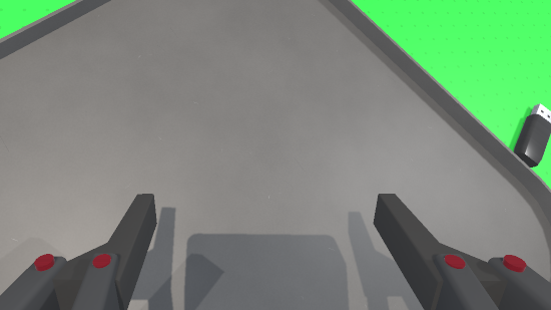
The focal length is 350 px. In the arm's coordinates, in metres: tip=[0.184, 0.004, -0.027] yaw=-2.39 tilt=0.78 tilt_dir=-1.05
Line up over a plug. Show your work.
Plug: at (534, 135)
Where the gripper would land if it went straight down: (235, 223)
Gap right in the picture ≈ 0.199 m
Gap up in the picture ≈ 0.060 m
Picture right, in the arm's axes = (cos(yaw), sin(yaw)) = (cos(-2.39), sin(-2.39)) = (-0.731, -0.683)
Picture up, in the arm's axes = (-sin(yaw), cos(yaw)) = (0.683, -0.731)
Move = gap right × picture right + gap up × picture up = 0.199 × (-0.731, -0.683) + 0.060 × (0.683, -0.731) = (-0.104, -0.180) m
New position = tip + move = (0.184, 0.004) + (-0.104, -0.180) = (0.080, -0.176) m
Distance to move = √((-0.104)² + (-0.180)²) = 0.208 m
Lined up before the move (within 0.02 m)? 0.208 ≥ 0.02, so no
